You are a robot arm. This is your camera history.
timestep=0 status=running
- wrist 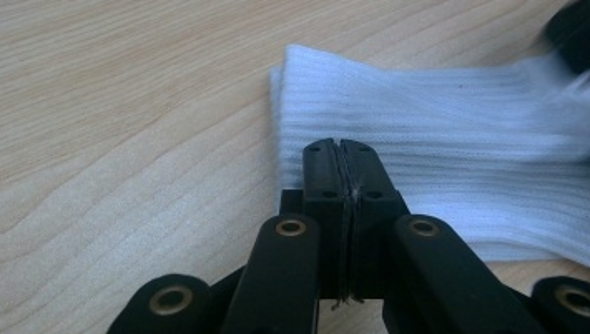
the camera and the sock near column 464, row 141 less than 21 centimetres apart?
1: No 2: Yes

2

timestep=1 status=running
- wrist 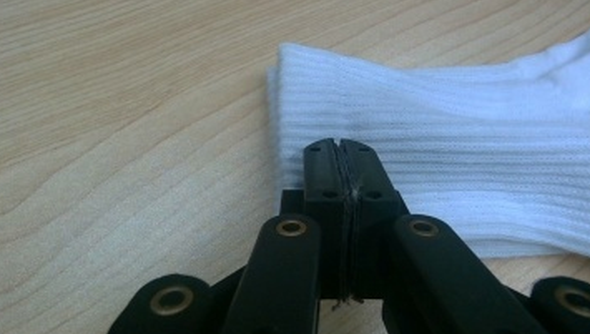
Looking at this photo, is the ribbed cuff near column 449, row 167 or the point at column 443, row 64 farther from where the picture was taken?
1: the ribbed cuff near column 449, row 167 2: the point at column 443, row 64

2

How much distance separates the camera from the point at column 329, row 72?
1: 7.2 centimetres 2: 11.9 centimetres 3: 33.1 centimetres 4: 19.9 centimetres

2

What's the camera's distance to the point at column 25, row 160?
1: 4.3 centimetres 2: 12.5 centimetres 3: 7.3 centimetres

2

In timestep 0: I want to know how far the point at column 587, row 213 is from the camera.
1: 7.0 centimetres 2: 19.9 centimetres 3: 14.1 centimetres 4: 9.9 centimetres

4

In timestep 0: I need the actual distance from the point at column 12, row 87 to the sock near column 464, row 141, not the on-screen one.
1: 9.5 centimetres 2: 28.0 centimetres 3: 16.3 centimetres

3

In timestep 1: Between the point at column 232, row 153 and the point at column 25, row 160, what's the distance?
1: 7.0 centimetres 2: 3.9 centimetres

1

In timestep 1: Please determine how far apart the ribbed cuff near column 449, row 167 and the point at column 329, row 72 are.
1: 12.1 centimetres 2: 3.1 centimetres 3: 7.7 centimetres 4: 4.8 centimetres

4

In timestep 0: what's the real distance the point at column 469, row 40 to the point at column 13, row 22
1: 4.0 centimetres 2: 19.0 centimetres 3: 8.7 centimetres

2

